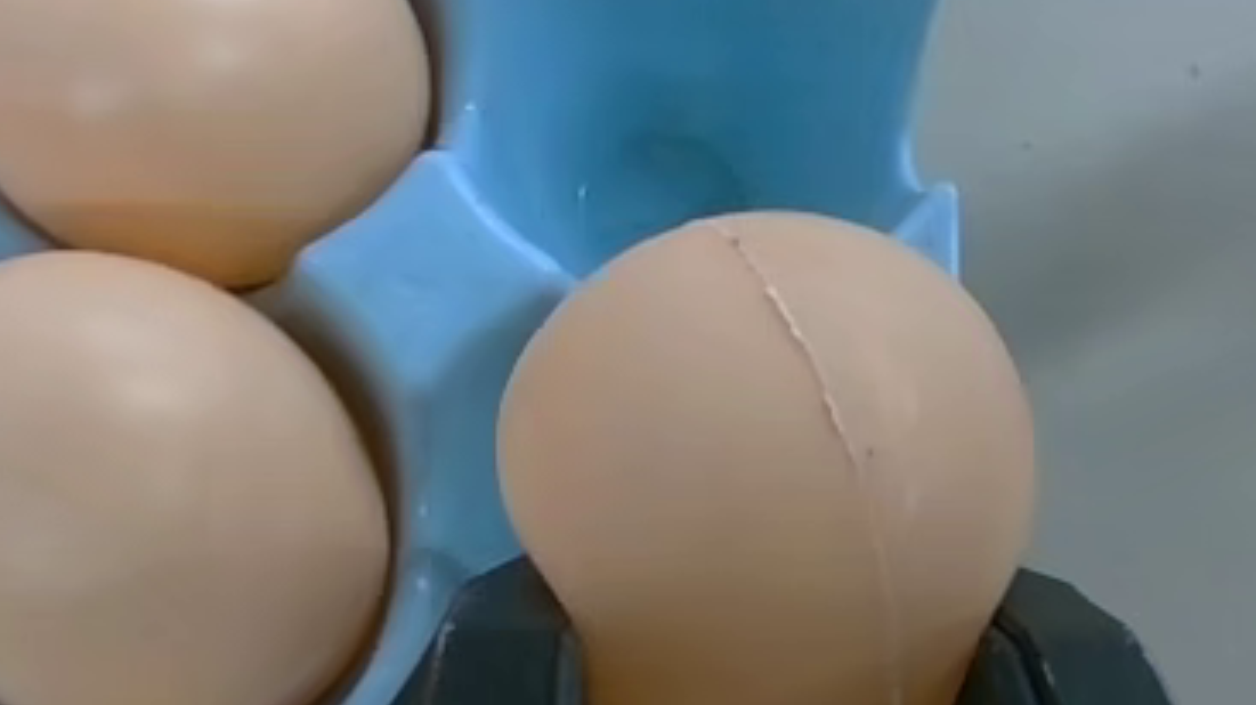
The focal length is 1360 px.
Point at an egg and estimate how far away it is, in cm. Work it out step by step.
Pixel: (768, 477)
Edges: (551, 584), (1027, 424)
Size in pixels = sqrt((1027 - 551)^2 + (584 - 424)^2) = 502 px
True size ≈ 3.0 cm
Depth = focal length * true size / size in pixels = 1360 * 3.0 / 502 = 8.1 cm
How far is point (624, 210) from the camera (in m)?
0.14
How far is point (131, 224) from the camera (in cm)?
10.9
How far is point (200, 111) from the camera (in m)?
0.11
